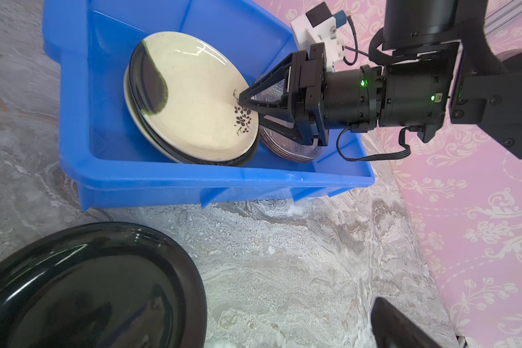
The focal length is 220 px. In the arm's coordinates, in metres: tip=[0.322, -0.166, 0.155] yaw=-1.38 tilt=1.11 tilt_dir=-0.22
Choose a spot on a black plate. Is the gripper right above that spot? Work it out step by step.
Black plate: at (78, 304)
Going straight down, the gripper lands at: (172, 310)
Offset right in the image ~ -0.066 m
Offset up in the image ~ 0.003 m
Image right, in the arm's axes = (cos(yaw), sin(yaw)) = (cos(-1.38), sin(-1.38)) = (0.190, -0.982)
Image up, in the arm's axes = (-sin(yaw), cos(yaw)) = (0.982, 0.190)
Move = offset right * image right + offset up * image up = -0.066 * (0.190, -0.982) + 0.003 * (0.982, 0.190) = (-0.010, 0.065) m
Goal = tip + move = (0.322, -0.166) + (-0.010, 0.065) = (0.312, -0.101) m
Length of the move = sqrt((-0.010)**2 + 0.065**2) = 0.066 m
Lined up (within 0.02 m)? 0.066 >= 0.02, so no
